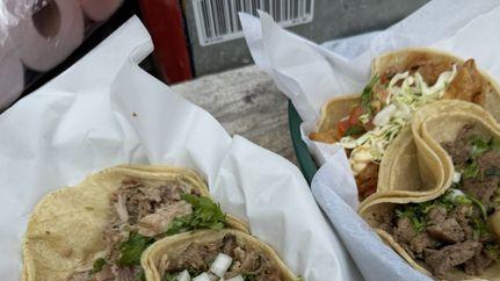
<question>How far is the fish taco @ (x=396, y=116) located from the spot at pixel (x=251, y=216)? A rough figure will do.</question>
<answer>11 centimetres</answer>
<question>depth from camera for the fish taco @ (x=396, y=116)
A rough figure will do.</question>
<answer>51 centimetres</answer>
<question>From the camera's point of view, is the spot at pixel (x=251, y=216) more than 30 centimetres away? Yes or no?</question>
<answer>yes</answer>
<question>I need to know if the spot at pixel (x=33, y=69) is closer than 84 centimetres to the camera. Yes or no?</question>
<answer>yes</answer>
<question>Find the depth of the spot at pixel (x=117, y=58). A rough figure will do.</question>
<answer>50 centimetres</answer>
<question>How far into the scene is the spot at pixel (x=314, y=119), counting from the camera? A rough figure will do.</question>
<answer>52 centimetres</answer>
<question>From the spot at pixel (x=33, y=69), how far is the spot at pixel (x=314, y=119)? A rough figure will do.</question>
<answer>17 centimetres</answer>
